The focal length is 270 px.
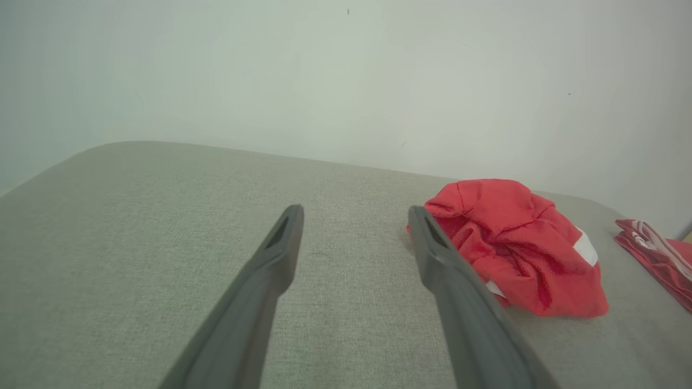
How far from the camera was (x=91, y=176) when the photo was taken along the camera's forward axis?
316 mm

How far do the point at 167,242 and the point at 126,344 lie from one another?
0.091 metres

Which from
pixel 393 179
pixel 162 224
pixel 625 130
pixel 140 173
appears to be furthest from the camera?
pixel 625 130

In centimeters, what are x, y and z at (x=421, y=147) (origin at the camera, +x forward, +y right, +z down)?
(66.2, 19.1, -9.7)

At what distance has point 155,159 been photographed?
1.225 ft

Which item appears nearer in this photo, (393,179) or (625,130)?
(393,179)

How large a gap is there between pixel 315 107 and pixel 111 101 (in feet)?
1.404

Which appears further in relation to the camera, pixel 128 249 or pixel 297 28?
pixel 297 28

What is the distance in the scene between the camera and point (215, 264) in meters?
0.228

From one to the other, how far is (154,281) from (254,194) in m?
0.142

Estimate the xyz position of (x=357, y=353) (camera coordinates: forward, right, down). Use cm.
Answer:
(18.8, 0.9, 12.1)

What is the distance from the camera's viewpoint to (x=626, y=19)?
555mm

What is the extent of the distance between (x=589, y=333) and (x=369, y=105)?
0.513m

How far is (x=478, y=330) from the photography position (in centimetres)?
6.0

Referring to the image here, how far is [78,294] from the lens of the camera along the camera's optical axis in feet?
0.616

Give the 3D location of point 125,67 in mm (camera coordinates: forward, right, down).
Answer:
(508, -435, -236)

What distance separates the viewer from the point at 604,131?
2.280 feet

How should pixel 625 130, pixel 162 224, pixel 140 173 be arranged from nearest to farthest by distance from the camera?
pixel 162 224 < pixel 140 173 < pixel 625 130

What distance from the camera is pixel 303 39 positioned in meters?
0.518

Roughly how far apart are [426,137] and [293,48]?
1.187 feet

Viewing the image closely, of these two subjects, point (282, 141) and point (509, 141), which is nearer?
point (282, 141)

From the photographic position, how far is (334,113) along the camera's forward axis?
0.598 m

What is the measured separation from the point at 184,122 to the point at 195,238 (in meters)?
0.429
